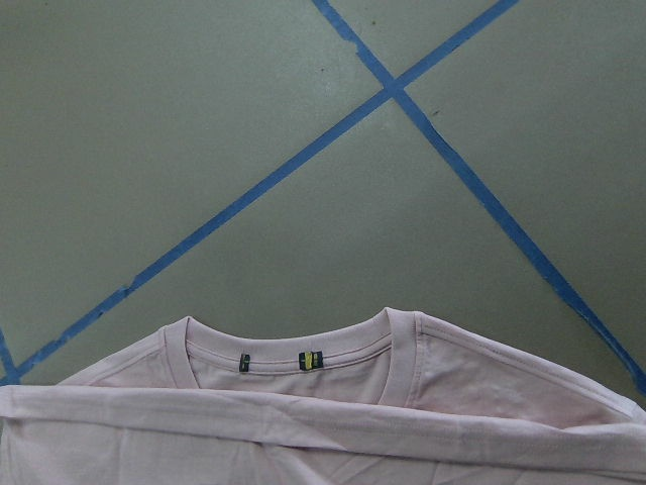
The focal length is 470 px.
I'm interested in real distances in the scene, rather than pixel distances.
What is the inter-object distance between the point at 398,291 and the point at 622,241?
0.144 meters

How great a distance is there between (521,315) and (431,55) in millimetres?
203

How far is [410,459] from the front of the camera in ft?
0.982

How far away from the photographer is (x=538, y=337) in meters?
0.294

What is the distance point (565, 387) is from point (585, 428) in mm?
24

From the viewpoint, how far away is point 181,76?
16.38 inches

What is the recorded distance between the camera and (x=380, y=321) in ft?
1.055

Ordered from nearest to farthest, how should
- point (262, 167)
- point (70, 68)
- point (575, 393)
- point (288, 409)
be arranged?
1. point (575, 393)
2. point (288, 409)
3. point (262, 167)
4. point (70, 68)

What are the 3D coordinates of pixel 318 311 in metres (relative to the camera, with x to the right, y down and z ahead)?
(-0.004, 0.051, 0.336)

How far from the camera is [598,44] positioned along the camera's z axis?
324 millimetres

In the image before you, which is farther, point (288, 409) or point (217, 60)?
point (217, 60)

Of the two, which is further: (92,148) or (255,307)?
(92,148)

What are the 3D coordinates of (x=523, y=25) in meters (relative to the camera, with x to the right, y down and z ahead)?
(0.146, -0.158, 0.341)

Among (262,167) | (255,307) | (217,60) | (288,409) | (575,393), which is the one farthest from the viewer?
(217,60)

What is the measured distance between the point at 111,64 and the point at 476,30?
1.080 feet

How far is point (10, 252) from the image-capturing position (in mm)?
424

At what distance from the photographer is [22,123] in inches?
17.94

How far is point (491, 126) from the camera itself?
1.088 feet

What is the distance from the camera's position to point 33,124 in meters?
0.452

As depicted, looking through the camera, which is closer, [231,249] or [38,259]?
[231,249]

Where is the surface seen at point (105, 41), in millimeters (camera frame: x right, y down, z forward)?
(-212, -193, 451)

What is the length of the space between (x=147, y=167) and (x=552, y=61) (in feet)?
1.073

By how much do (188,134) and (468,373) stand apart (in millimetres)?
290
